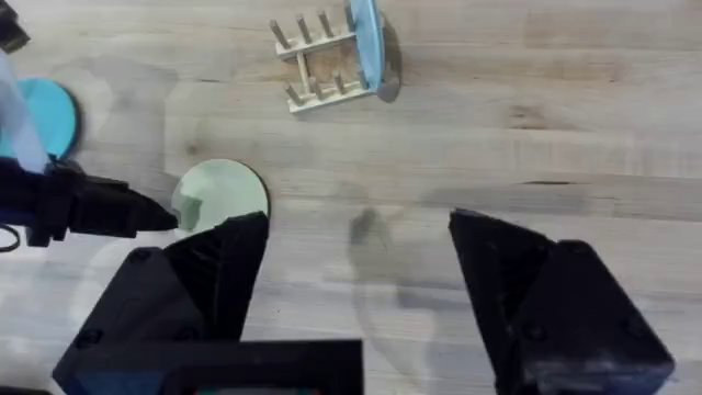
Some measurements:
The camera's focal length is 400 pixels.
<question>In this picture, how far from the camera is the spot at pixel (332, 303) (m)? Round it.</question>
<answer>roughly 0.45m</answer>
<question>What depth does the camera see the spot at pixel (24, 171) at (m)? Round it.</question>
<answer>roughly 0.32m</answer>
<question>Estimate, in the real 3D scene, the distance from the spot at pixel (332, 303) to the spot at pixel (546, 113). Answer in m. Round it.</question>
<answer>roughly 0.31m</answer>
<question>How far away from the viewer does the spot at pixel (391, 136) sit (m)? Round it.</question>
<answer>roughly 0.45m</answer>
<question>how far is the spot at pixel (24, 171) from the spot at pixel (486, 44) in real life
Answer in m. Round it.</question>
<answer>roughly 0.46m</answer>
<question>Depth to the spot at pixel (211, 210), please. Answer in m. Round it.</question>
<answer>roughly 0.47m</answer>
